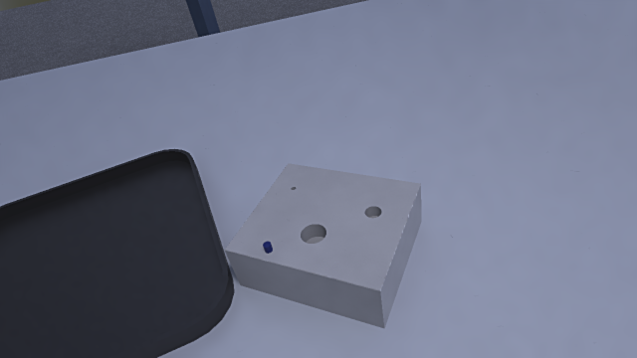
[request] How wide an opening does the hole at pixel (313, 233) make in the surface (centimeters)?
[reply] Approx. 2.2 cm
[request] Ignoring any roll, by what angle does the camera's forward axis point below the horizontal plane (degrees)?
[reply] Approx. 39°
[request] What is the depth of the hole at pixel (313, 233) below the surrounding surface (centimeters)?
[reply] Approx. 1.6 cm
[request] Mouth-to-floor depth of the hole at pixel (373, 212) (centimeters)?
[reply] Approx. 1.2 cm
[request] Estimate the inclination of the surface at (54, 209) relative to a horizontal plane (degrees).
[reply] Approx. 0°
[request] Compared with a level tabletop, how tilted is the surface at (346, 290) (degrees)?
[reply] Approx. 90°
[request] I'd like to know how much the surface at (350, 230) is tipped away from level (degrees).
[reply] Approx. 0°
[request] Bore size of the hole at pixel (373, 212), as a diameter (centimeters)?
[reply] Approx. 1.4 cm
